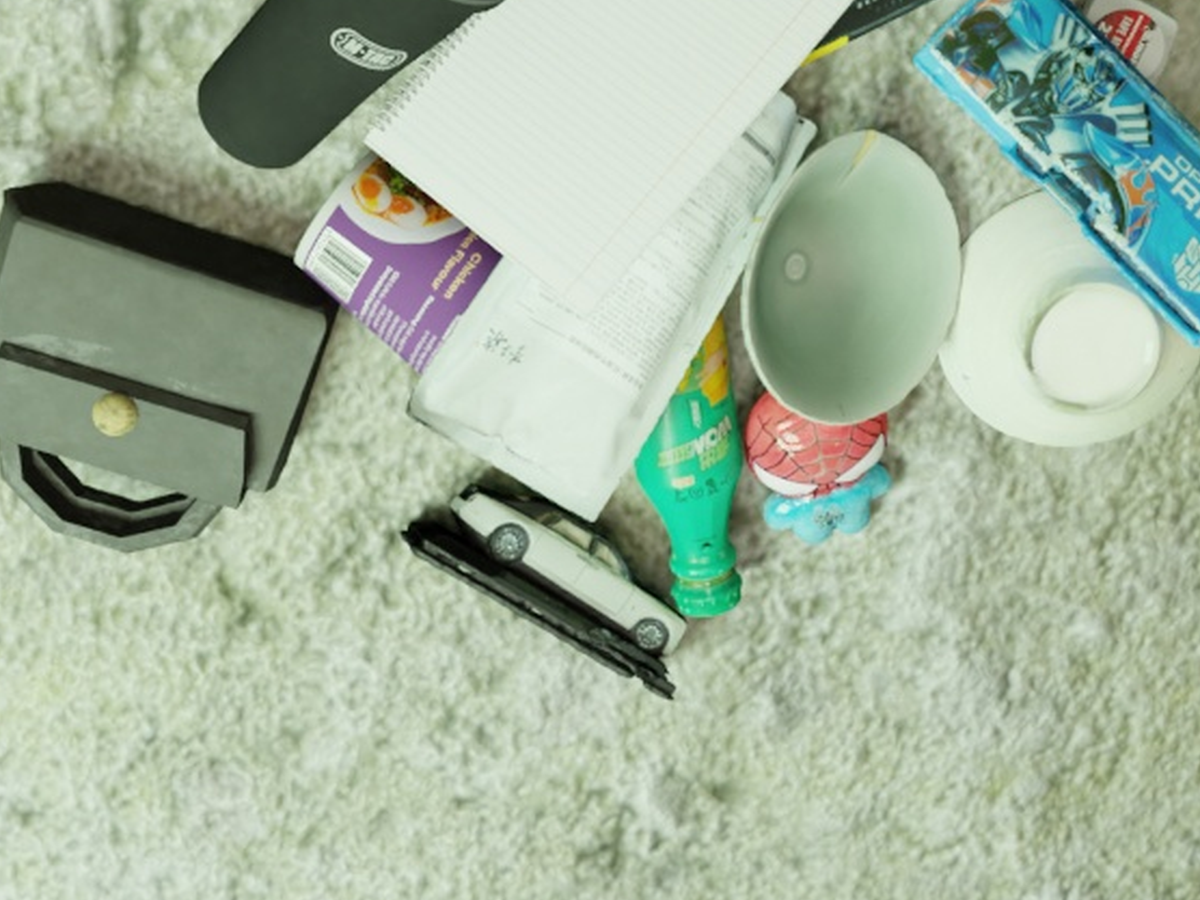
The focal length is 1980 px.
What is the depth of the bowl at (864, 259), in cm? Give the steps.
Edge pixels: (853, 131), (853, 423)
True span ≈ 17.6 cm
Apparent span = 423 - 131 = 292 px
Depth = focal length · true span / apparent span = 1980 · 17.6 / 292 = 119.3 cm
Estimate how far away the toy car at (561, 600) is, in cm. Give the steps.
Edge pixels: (402, 530), (675, 692)
True span ≈ 20.0 cm
Apparent span = √((675 - 402)² + (692 - 530)²) = 317 px
Depth = focal length · true span / apparent span = 1980 · 20.0 / 317 = 124.9 cm
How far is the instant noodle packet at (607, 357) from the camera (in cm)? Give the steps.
Edge pixels: (783, 93), (545, 497)
True span ≈ 26.8 cm
Apparent span = √((783 - 545)² + (497 - 93)²) = 469 px
Depth = focal length · true span / apparent span = 1980 · 26.8 / 469 = 113.1 cm
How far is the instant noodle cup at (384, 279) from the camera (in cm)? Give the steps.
Edge pixels: (323, 204), (461, 315)
True span ≈ 10.4 cm
Apparent span = √((461 - 323)² + (315 - 204)²) = 177 px
Depth = focal length · true span / apparent span = 1980 · 10.4 / 177 = 116.3 cm
